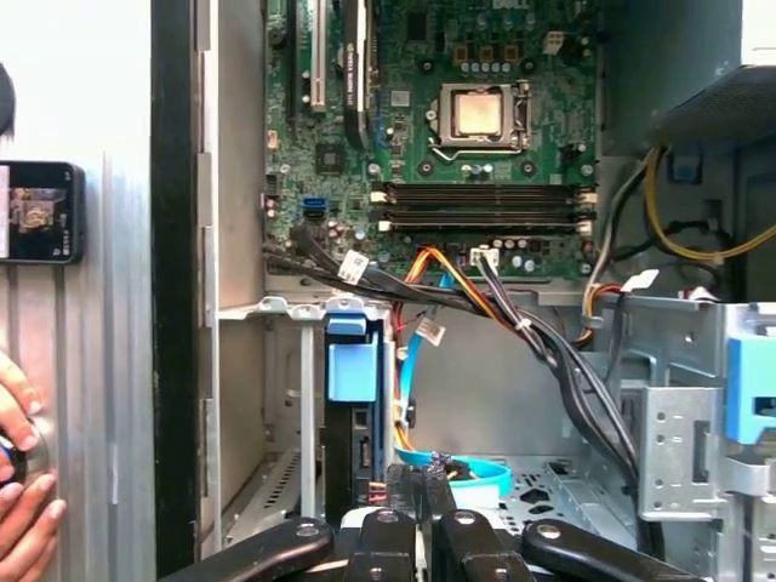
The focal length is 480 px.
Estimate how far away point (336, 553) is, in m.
0.104
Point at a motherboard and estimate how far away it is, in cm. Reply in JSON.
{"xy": [432, 121], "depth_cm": 35.0}
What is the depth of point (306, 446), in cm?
22.3
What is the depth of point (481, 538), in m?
0.100
